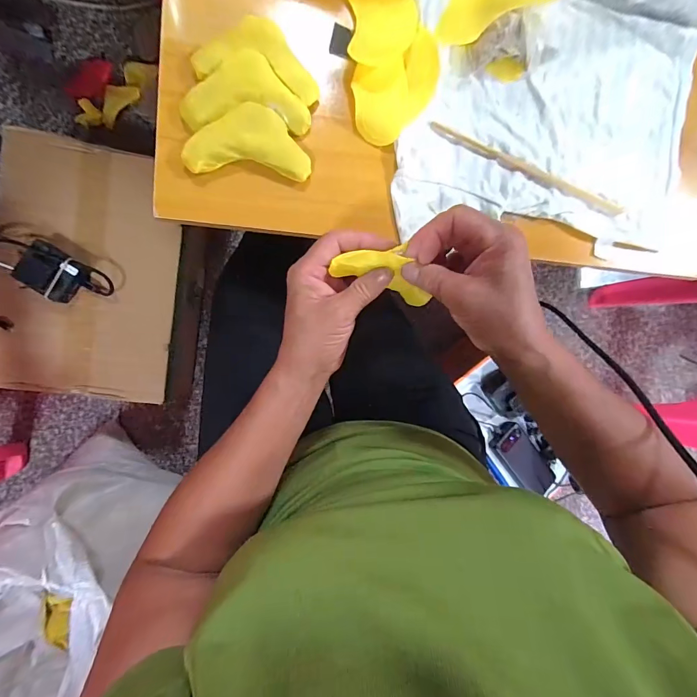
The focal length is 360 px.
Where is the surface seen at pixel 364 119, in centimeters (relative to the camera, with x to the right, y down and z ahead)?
(1.5, -21.6, 34.5)

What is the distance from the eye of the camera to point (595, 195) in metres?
0.392

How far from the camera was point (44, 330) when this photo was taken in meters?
0.605

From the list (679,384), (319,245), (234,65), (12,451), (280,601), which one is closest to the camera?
(280,601)

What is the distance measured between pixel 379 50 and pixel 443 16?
0.077m

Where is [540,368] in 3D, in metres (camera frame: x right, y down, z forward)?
(0.134, 0.014, 0.254)

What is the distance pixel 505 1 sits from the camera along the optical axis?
34.9cm

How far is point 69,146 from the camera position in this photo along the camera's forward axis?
594mm

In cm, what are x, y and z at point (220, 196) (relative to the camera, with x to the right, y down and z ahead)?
(-11.8, -14.1, 33.7)

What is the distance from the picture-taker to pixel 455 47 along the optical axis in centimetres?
35.9

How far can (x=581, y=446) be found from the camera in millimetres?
295

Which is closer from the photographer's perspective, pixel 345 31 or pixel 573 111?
pixel 345 31

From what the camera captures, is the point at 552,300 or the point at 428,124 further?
the point at 552,300

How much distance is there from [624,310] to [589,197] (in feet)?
2.471

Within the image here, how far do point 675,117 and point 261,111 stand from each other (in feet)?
1.463

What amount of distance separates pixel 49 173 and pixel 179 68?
1.412ft

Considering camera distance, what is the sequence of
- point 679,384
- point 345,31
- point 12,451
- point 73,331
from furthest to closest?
point 679,384 > point 12,451 > point 73,331 > point 345,31

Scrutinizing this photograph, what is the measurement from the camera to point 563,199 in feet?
1.257

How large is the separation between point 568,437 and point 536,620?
0.163 m

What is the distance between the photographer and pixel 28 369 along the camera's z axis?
603 millimetres

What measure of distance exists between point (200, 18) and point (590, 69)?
1.290 ft

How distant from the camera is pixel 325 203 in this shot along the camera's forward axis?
0.361 m

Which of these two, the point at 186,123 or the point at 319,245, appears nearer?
the point at 319,245
